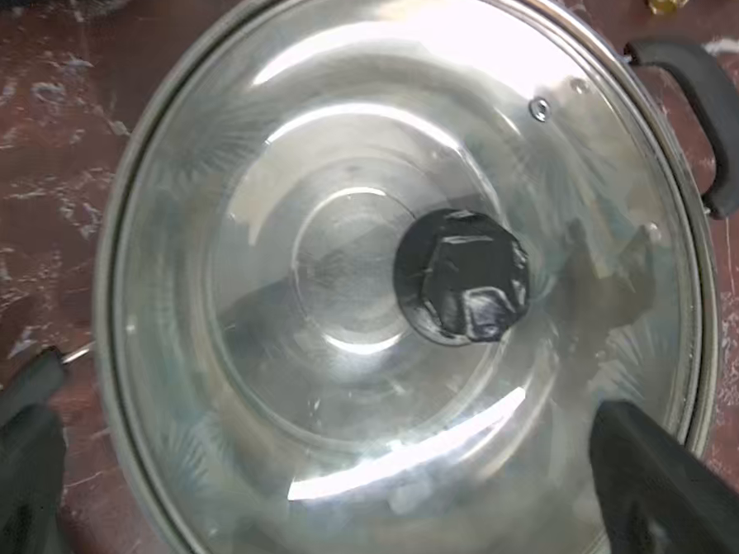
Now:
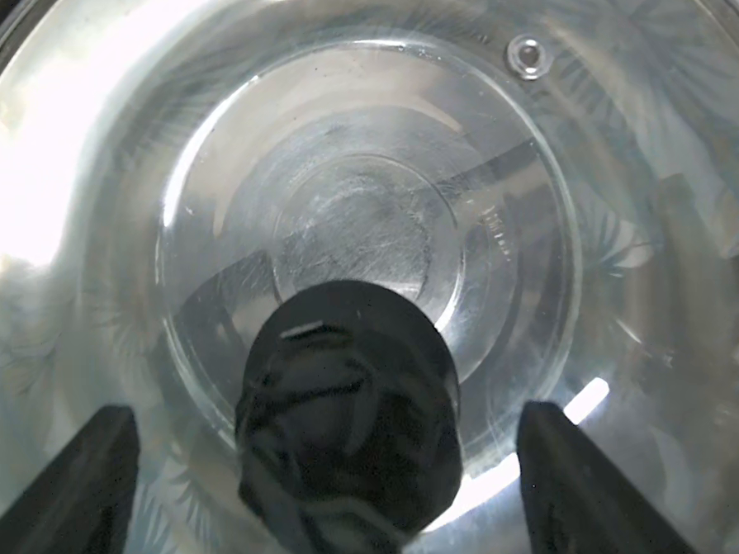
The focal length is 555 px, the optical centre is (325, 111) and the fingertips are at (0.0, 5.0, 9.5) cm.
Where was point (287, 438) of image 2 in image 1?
[461, 257]
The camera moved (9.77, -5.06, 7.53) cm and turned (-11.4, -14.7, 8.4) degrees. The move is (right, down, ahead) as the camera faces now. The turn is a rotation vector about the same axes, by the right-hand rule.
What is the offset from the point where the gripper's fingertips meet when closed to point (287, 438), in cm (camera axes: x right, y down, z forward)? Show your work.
In image 1: (461, 257)
Lens distortion: small
Corrected for the turn = (461, 257) rotated by (11.4, 14.7, -8.4) degrees = (633, 119)
Shift in x = 633 - 287 = 346 px
Pixels from centre = 633 - 325 = 308 px
Depth = (focal length × move right - pixels from centre × move ahead) / shift = (555 × 9.77 - 308 × 7.53) / 346 = (5422.35 - 2319.24) / 346 = 3103.11 / 346 = 9.0 cm
Right of the camera ≈ -0.6 cm
Down from the camera ≈ 5.0 cm
From the fingertips = (right, down, depth) - fingertips = (-0.6, 5.0, 9.0) - (0.0, 5.0, 9.5) = (-0.6, 0.0, -0.5) cm
Between the fingers? yes
